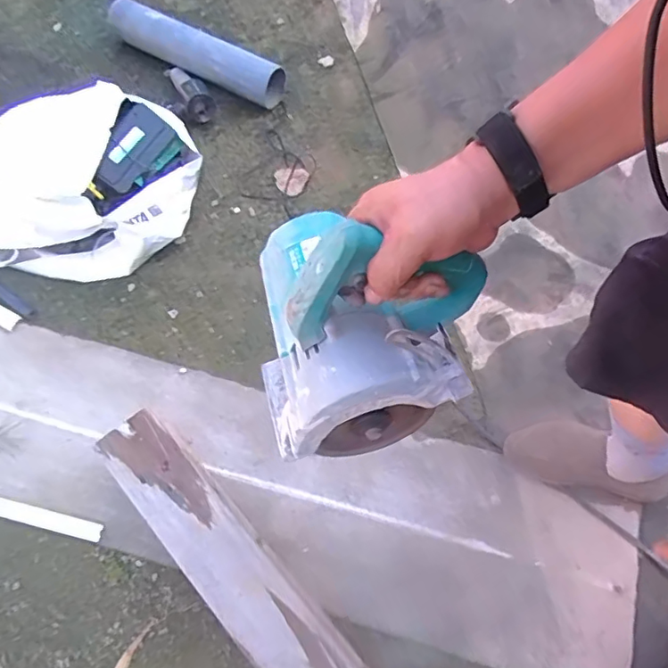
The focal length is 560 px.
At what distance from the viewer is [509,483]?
2.782 feet

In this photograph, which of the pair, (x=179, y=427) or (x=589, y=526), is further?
(x=179, y=427)

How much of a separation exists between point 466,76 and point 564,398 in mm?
746

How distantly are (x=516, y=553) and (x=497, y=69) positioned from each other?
1007mm

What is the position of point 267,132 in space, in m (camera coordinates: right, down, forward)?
(-0.138, -0.424, 1.171)

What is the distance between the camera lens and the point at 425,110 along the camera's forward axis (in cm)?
118.0

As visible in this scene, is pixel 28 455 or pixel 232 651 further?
pixel 28 455

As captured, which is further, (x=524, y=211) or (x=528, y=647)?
(x=528, y=647)

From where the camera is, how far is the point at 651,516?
833 millimetres

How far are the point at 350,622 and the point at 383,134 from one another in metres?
0.912

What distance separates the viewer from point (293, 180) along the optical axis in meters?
1.112

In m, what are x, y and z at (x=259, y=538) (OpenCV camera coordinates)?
(-0.105, 0.295, 0.817)

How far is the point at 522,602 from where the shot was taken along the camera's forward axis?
31.10 inches

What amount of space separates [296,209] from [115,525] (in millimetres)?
636

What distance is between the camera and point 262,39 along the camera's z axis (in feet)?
4.178

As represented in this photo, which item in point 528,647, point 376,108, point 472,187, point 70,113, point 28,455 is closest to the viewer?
point 472,187

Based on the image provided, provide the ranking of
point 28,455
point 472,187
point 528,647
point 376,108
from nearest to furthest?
point 472,187 < point 528,647 < point 28,455 < point 376,108

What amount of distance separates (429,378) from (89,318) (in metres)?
0.768

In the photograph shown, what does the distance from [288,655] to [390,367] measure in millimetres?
477

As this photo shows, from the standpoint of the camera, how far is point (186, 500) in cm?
76.4

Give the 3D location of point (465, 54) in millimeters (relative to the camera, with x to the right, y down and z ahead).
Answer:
(299, -634, 1231)

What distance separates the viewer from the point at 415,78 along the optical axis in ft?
3.988

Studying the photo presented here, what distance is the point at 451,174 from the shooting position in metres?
0.356
